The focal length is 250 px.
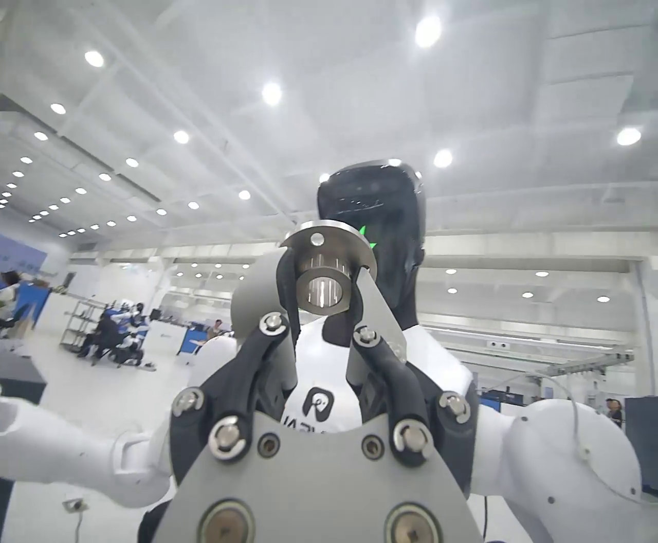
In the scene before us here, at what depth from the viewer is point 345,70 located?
10.522 feet

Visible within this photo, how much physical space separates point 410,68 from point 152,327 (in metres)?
6.949

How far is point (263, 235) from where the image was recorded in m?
7.002

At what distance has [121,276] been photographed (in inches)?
258.29

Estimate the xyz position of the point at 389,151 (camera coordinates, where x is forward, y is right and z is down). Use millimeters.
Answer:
(4104, 1175, -2085)

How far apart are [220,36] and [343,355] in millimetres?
4495

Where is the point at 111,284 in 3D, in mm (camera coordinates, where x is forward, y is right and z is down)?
(6409, -5648, 251)

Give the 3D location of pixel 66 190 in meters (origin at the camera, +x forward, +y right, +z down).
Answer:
(6.040, -6.733, -2.234)

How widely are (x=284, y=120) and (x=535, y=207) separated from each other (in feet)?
15.959

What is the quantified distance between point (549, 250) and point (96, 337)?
8.940 meters

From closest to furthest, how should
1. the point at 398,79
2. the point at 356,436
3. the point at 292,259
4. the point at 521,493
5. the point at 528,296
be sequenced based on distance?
1. the point at 356,436
2. the point at 292,259
3. the point at 521,493
4. the point at 398,79
5. the point at 528,296

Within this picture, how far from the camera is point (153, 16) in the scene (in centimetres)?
289.8

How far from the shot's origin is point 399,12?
2.571 m

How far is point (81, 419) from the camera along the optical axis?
239.2 centimetres

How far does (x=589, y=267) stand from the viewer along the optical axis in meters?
4.660

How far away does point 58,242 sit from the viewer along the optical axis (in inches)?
249.74

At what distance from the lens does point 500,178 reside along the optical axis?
412.4cm

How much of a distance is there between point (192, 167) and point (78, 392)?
174.03 inches

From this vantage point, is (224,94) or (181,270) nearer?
(224,94)

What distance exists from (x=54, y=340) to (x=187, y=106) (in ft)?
16.435

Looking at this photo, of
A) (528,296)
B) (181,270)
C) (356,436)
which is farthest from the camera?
(181,270)

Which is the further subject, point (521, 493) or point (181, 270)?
point (181, 270)

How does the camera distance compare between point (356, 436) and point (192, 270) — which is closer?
point (356, 436)
